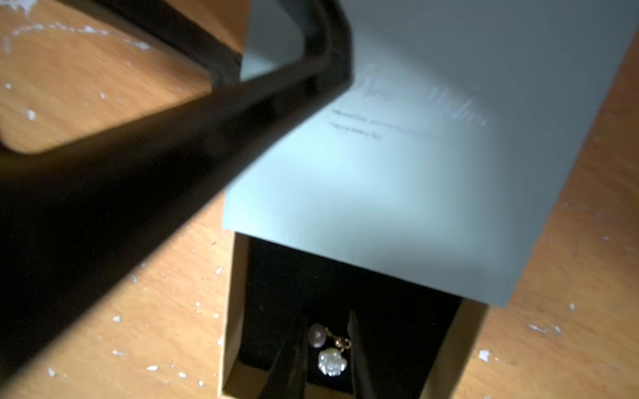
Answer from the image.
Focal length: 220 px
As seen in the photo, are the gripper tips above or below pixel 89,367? The gripper tips appear above pixel 89,367 in the photo.
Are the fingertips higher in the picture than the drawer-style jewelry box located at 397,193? No.
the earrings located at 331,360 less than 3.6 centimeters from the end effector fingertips Yes.
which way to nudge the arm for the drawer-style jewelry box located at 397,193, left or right From what I can see, right.
